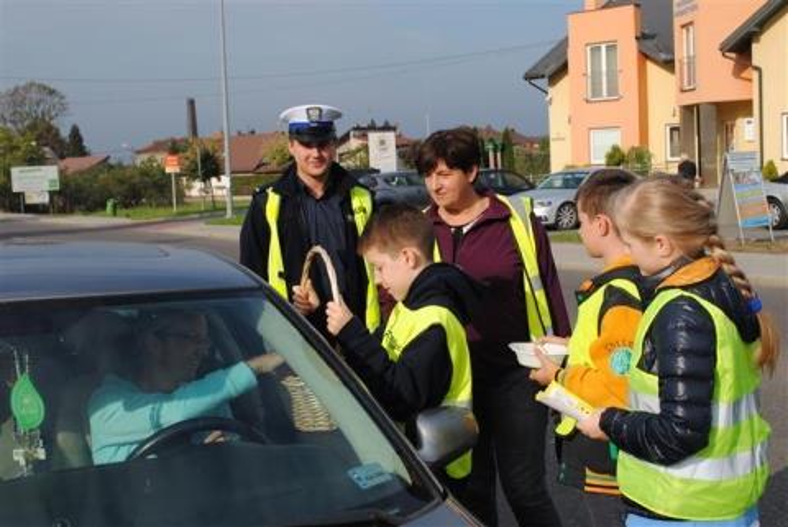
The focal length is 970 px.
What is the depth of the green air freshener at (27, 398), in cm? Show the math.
Endpoints: (19, 374), (38, 428)
Real span ≈ 14.4 cm
Apparent span = √((38 − 19)² + (428 − 374)²) = 57 px
Depth = focal length × real span / apparent span = 970 × 14.4 / 57 = 245.1 cm
